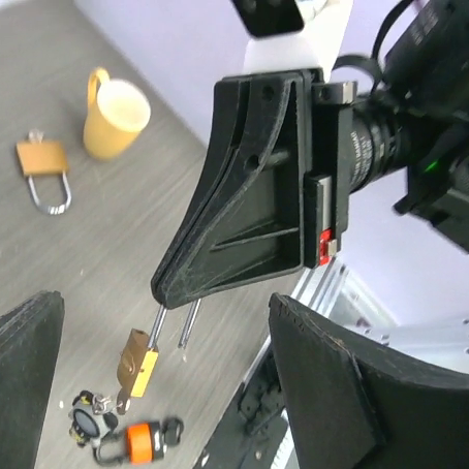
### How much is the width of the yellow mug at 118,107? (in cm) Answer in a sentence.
The yellow mug at 118,107 is roughly 8.8 centimeters across.

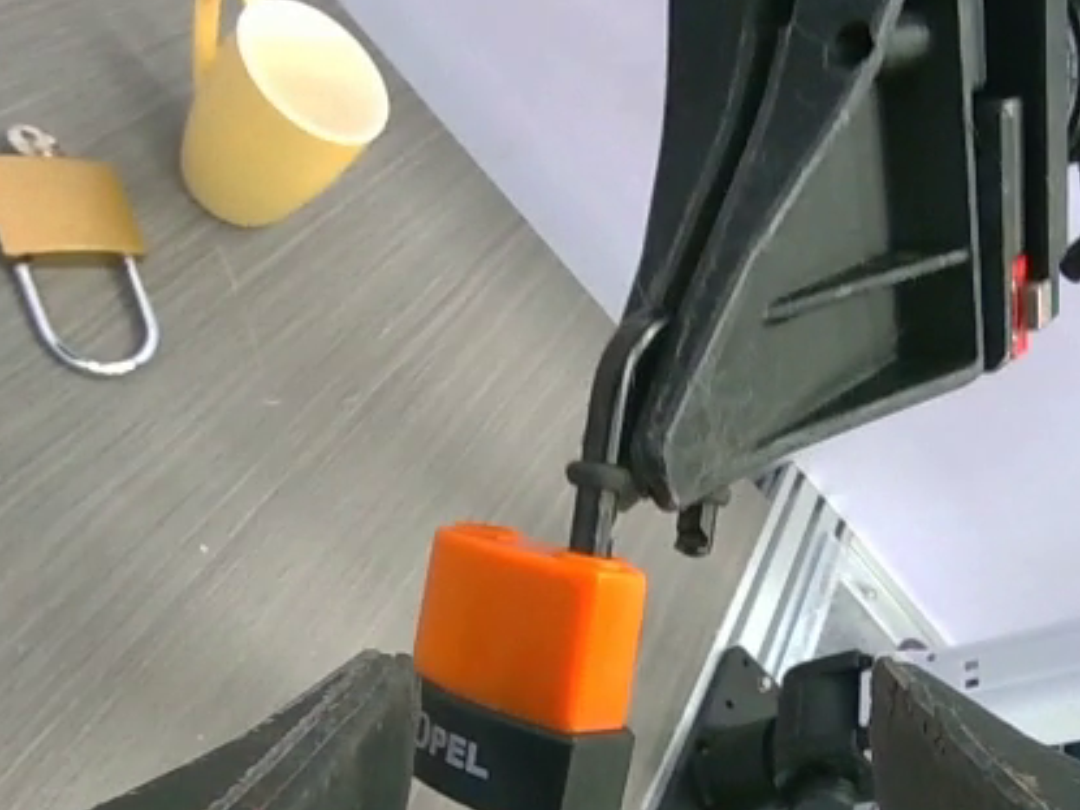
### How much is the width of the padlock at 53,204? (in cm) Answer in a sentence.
The padlock at 53,204 is roughly 6.4 centimeters across.

